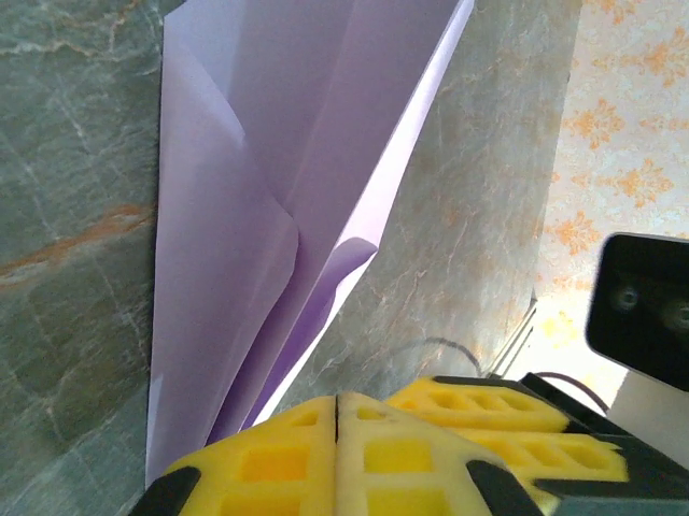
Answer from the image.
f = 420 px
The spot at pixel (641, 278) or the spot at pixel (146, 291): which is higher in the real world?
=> spot at pixel (641, 278)
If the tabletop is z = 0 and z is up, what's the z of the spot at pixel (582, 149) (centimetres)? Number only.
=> 2.2
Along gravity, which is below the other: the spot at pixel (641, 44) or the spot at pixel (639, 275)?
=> spot at pixel (641, 44)
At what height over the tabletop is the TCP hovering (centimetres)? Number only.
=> 4.1
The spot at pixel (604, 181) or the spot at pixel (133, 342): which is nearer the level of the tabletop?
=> spot at pixel (133, 342)
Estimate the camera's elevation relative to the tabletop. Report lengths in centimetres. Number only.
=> 8.4
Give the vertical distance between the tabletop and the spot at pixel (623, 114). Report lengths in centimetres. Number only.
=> 5.8
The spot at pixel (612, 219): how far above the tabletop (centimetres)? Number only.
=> 7.1
